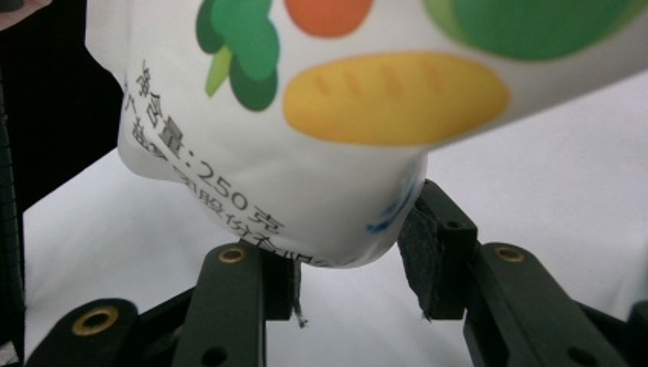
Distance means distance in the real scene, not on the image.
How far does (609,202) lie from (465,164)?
6.3 centimetres

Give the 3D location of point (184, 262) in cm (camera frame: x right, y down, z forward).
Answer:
(-8.6, 4.9, 20.4)

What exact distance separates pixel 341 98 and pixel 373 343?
118 millimetres

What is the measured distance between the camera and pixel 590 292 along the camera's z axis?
0.118 meters

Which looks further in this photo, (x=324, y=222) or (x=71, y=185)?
(x=71, y=185)

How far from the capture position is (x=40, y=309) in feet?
0.723

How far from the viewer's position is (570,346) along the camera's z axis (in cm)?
4.8

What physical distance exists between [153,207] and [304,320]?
17.2 cm

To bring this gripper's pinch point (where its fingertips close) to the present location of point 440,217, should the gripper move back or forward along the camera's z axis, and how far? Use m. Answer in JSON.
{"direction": "back", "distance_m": 0.036}

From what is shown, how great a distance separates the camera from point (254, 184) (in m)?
0.057

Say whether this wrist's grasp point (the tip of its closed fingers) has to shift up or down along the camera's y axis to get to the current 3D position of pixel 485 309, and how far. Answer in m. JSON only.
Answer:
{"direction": "down", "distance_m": 0.019}

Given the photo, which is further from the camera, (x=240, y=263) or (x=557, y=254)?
(x=557, y=254)

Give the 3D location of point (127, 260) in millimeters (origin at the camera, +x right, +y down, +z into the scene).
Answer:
(-133, 53, 224)

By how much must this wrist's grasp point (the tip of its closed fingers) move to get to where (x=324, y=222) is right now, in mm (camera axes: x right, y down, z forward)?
(-9, 0, -57)

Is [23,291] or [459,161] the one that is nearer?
[459,161]

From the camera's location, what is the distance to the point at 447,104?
0.130 feet

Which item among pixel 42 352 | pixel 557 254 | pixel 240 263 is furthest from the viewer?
pixel 557 254

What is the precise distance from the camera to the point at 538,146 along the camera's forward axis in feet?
0.562

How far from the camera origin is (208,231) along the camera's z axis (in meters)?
0.216

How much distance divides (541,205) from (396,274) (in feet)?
0.236

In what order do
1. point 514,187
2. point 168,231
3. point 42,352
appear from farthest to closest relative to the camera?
1. point 168,231
2. point 514,187
3. point 42,352

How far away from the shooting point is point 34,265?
0.855 feet

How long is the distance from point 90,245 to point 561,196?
0.306 metres

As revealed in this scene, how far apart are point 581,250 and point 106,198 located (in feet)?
1.118

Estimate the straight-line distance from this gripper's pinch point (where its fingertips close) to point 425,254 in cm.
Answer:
3.7

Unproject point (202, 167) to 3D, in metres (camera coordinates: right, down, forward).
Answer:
(-0.022, -0.003, 0.059)

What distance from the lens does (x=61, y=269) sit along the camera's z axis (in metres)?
0.243
